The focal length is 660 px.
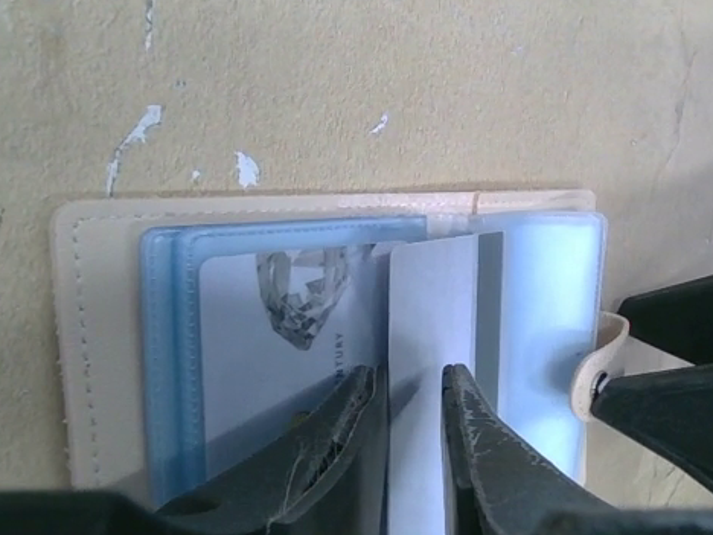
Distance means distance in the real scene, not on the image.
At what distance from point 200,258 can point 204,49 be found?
1.58 inches

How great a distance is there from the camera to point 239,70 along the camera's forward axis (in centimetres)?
13.5

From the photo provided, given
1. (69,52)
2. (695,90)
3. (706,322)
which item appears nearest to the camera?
(69,52)

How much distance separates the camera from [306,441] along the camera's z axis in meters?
0.097

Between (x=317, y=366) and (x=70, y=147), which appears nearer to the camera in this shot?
(x=70, y=147)

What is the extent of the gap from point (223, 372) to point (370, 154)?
60 mm

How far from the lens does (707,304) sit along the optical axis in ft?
0.685

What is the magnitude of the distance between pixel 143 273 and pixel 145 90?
3.3 cm

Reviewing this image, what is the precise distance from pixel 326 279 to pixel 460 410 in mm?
50

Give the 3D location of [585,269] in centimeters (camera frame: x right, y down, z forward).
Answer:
(7.2, 0.1, 19.7)

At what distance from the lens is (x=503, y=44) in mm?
179

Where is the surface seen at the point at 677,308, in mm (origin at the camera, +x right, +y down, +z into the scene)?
(111, 14, 214)

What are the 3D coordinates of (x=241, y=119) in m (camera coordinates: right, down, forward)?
(-0.023, -0.030, 0.137)

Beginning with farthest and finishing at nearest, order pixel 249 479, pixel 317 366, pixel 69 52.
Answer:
pixel 317 366
pixel 69 52
pixel 249 479

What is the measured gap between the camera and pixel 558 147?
0.200 meters

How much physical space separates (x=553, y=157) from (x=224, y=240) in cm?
11.4

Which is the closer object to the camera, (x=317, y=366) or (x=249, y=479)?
(x=249, y=479)

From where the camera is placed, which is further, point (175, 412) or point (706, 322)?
point (706, 322)

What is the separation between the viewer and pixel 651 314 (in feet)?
0.718

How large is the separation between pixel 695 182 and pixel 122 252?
0.756 ft

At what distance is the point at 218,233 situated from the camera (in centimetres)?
13.1

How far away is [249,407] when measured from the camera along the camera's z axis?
139 mm

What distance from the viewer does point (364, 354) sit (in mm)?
155
